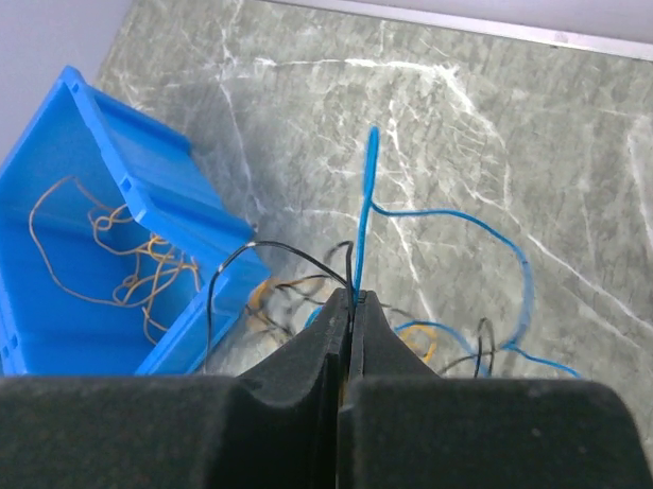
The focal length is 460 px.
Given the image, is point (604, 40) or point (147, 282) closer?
point (604, 40)

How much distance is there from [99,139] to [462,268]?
26.5 centimetres

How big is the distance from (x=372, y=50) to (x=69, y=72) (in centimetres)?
24.7

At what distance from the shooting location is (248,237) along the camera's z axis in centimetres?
38.0

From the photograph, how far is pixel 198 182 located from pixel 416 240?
0.689ft

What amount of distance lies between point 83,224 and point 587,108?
442 mm

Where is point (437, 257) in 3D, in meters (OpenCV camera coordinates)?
(0.072, 0.008, 0.291)

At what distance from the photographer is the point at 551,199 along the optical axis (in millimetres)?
257

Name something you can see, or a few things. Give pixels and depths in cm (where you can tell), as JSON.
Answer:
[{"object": "blue bin", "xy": [141, 177], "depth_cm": 31.8}, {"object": "blue strand", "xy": [366, 204]}, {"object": "cables", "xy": [413, 337]}]

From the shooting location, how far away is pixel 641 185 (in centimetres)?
23.1

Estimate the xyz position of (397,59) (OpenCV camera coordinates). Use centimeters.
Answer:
(5.5, -14.1, 34.7)

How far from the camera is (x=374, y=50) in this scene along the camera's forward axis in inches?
14.26

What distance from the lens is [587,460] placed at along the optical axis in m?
0.028

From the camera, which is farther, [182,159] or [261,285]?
[182,159]

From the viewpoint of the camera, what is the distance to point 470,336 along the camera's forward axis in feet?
0.875

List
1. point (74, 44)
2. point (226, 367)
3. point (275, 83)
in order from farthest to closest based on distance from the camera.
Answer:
point (74, 44) → point (275, 83) → point (226, 367)

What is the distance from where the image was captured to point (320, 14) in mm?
408

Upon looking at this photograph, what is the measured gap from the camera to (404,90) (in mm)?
336
